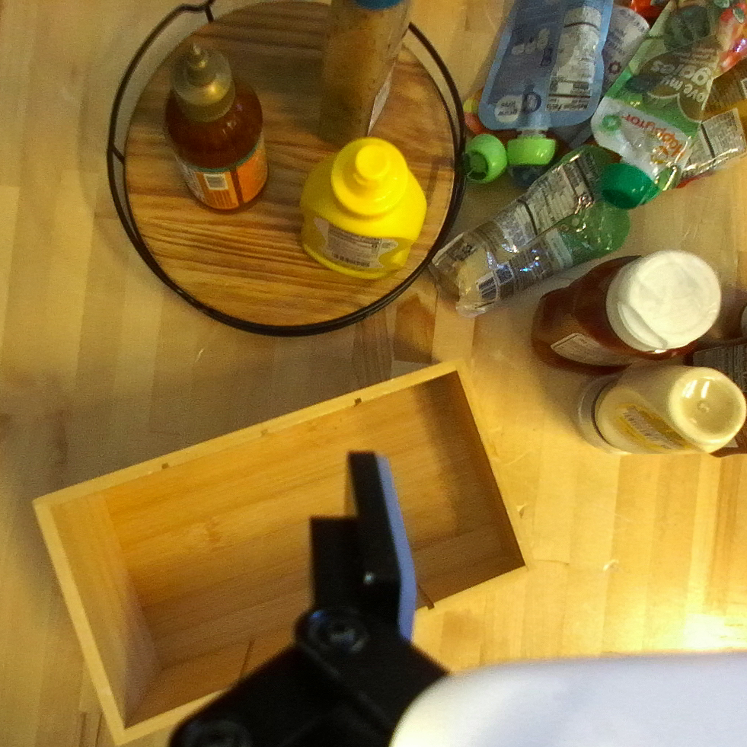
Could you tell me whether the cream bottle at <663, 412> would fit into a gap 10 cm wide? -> yes
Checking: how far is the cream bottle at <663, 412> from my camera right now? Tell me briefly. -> Around 44.1 cm.
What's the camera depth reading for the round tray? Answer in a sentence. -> It's about 55.2 cm away.
